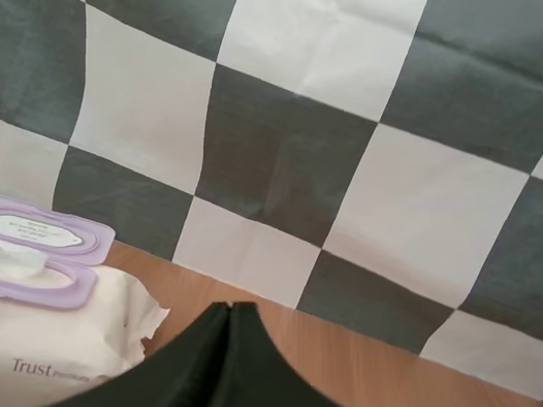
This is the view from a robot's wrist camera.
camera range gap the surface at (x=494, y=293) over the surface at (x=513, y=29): 3 in
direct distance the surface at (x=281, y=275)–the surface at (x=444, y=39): 11 in
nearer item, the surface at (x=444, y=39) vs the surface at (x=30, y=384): the surface at (x=30, y=384)
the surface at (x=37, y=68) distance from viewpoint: 17 in
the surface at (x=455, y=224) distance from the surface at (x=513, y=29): 7 in
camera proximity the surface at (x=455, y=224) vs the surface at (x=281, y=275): the surface at (x=455, y=224)
